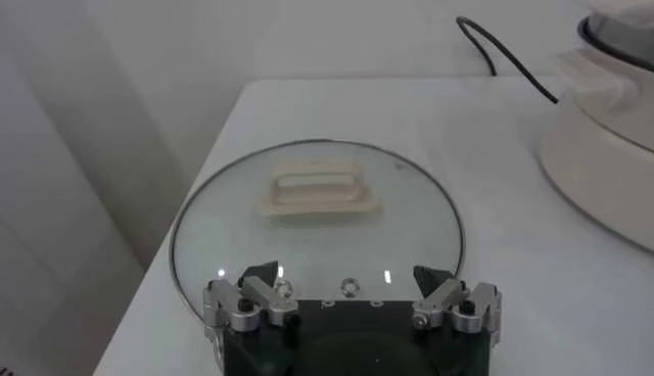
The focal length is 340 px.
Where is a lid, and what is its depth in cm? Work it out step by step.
Pixel: (260, 217)
Edge pixels: (173, 234), (455, 212)
Span in the image = sqrt((455 - 173)^2 + (234 - 212)^2) = 283 px
Real span: about 28.1 cm
Distance from the camera = focal length * real span / span in the image = 340 * 28.1 / 283 = 33.8 cm
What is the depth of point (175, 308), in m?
0.27
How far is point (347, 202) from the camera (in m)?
0.31
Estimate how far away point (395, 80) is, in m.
0.61
